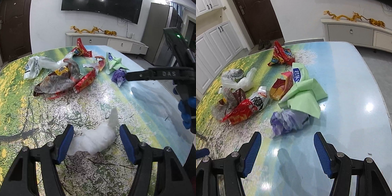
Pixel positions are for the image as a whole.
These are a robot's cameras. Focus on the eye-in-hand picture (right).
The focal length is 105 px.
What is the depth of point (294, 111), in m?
0.140
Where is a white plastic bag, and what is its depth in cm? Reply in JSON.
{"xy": [246, 83], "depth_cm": 22.7}
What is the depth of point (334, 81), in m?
0.189
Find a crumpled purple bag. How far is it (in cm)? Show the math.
Position in the image: (288, 122)
Edge pixels: (271, 125), (308, 114)
Span in pixels = sqrt((308 - 271)^2 + (125 - 114)^2) = 39 px
Physical span ≈ 5.4 cm
Depth = focal length * physical span / span in pixels = 105 * 5.4 / 39 = 14.5 cm
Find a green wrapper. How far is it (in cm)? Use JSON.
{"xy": [301, 96], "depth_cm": 15.2}
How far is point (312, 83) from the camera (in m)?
0.153
